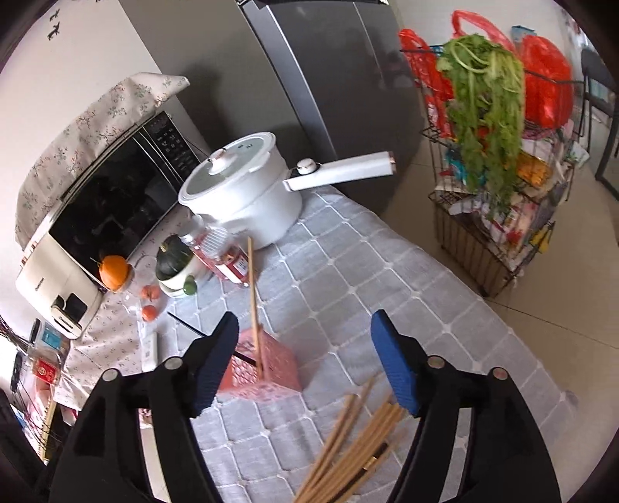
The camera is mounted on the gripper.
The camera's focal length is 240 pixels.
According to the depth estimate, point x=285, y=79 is 17 inches from the camera.
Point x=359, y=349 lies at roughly 12 inches from the camera.
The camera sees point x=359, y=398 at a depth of 10 inches.
